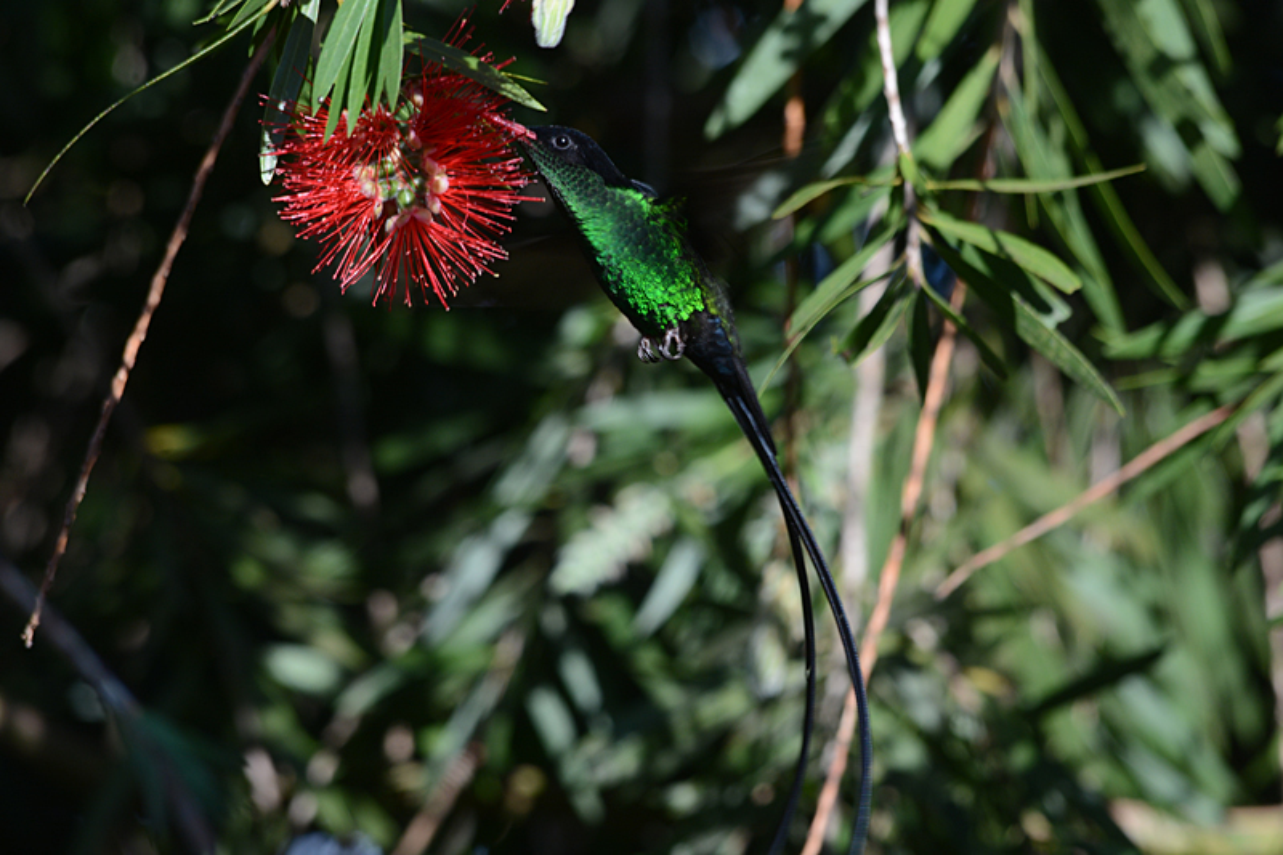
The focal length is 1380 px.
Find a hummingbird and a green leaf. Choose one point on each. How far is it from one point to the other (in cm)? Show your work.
Hummingbird: at (711, 344), depth ≈ 30.5 cm
Green leaf: at (1112, 196), depth ≈ 39.8 cm
Gap across the image ≈ 12.9 cm
Depth gap = 39.8 - 30.5 = 9.3 cm
Total distance = sqrt(gap across the image^2 + depth gap^2) = sqrt(12.9^2 + 9.3^2) = 15.9 cm
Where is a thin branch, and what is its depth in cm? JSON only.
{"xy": [143, 331], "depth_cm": 28.1}
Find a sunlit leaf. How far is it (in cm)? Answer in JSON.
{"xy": [1007, 249], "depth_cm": 32.2}
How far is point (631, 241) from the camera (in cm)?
31.8
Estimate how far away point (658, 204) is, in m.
0.33
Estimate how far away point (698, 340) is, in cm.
30.7
